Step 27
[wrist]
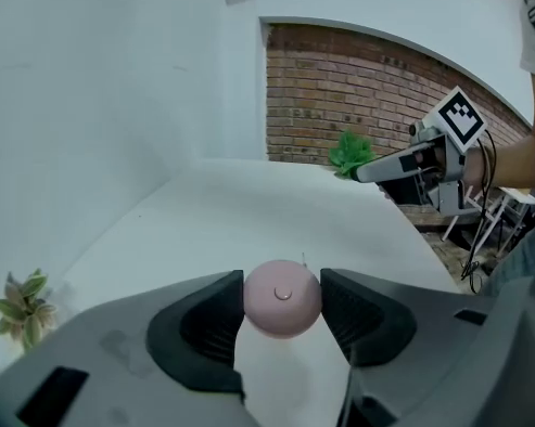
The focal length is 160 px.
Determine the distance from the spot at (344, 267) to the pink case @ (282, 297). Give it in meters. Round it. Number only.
0.15

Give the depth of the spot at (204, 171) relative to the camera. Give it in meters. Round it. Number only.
0.47

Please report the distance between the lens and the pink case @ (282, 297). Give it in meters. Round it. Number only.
0.09

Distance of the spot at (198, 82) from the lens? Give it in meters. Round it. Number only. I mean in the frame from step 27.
0.45

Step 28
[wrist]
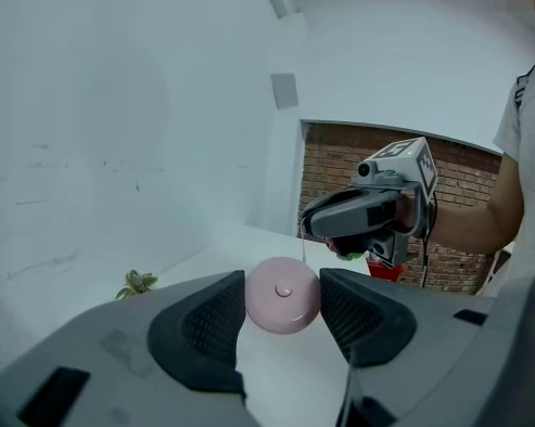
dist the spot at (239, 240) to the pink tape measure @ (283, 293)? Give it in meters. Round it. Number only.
0.62

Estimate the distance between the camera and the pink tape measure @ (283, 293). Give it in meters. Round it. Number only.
0.09

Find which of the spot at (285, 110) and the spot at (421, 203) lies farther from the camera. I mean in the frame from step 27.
spot at (285, 110)

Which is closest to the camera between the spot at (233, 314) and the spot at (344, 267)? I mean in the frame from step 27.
spot at (233, 314)

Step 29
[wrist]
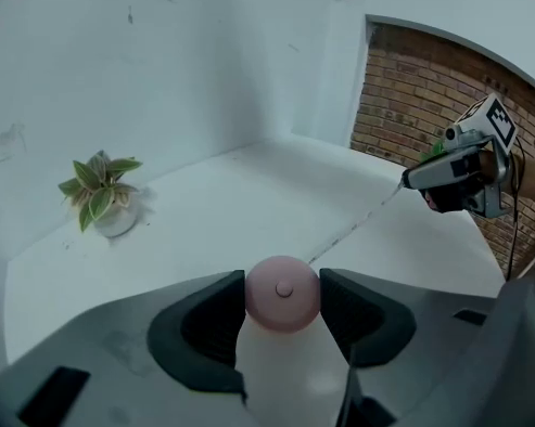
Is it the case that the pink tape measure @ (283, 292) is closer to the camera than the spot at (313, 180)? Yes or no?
yes

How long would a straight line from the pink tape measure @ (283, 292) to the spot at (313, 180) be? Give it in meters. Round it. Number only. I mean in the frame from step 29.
0.23

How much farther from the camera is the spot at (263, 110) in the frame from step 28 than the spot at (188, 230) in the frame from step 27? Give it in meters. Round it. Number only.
0.53

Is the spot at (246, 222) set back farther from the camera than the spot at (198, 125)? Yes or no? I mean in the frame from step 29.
no

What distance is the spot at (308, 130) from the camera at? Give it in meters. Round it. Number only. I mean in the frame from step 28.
1.08

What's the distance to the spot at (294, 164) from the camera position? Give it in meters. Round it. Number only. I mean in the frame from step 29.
0.33

